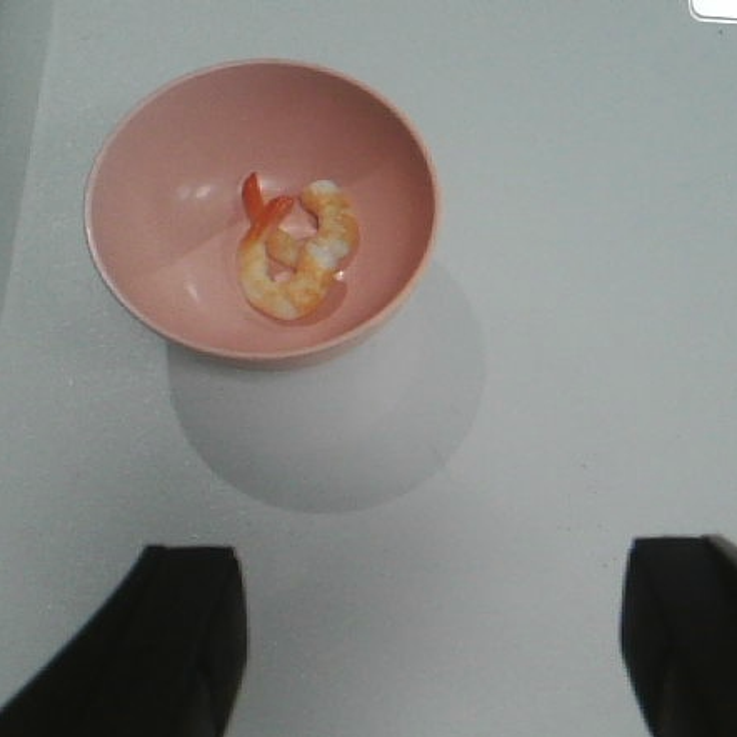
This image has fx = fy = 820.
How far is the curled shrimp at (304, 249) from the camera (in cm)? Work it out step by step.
True size: about 4.9 cm
Edges: (239, 245), (350, 252)
Apparent size = sqrt((350 - 239)^2 + (252 - 245)^2) = 111 px
Depth = focal length * true size / apparent size = 820 * 4.9 / 111 = 36.2 cm
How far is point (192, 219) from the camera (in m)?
0.359
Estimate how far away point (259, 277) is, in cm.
35.6
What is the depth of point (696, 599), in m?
0.098
